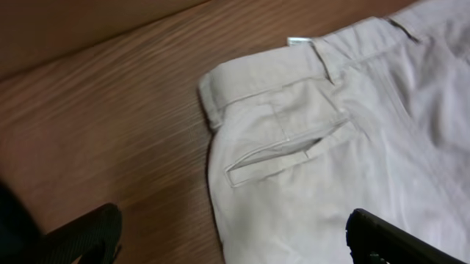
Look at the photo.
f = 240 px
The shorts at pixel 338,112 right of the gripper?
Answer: Yep.
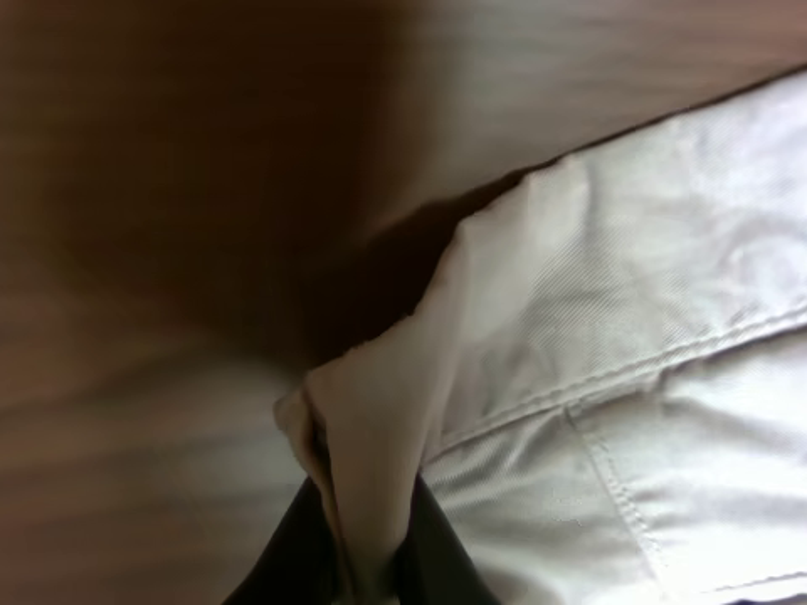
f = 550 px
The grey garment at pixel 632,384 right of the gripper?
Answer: Yep.
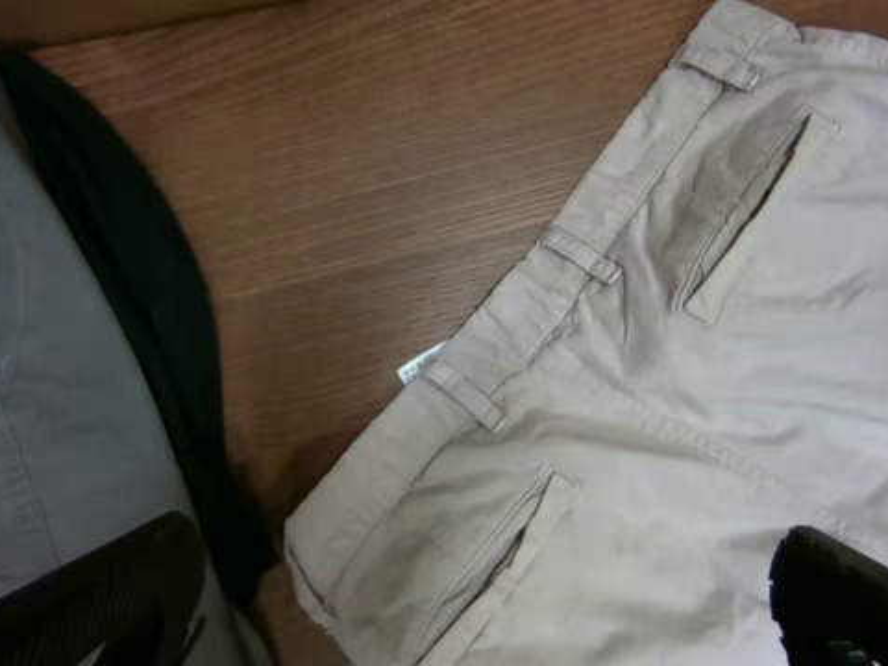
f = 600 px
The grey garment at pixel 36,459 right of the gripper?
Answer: Nope.
